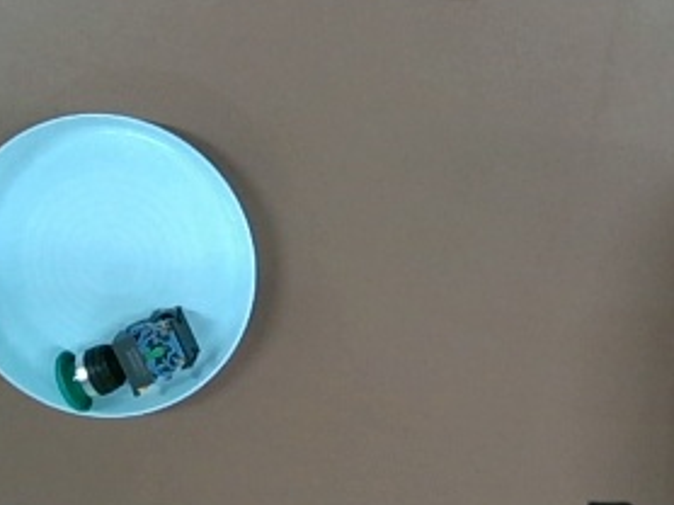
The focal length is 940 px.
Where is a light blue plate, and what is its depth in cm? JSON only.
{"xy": [93, 224], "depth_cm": 57.2}
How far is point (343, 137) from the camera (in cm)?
55.9
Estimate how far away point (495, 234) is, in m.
0.562
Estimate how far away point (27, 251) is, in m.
0.576
